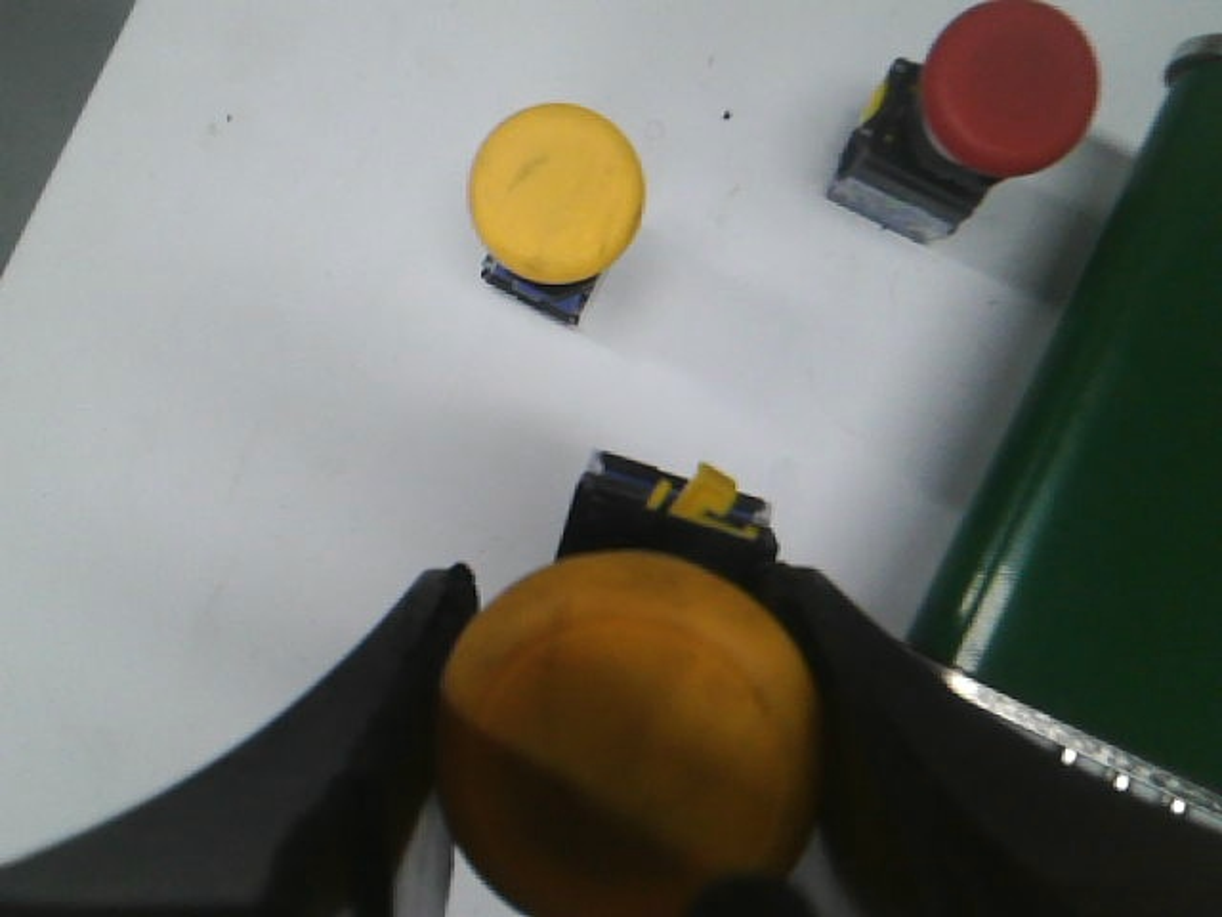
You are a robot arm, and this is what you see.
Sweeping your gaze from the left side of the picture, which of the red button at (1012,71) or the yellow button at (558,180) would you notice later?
the red button

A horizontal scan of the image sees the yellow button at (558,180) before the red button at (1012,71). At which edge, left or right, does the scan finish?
right

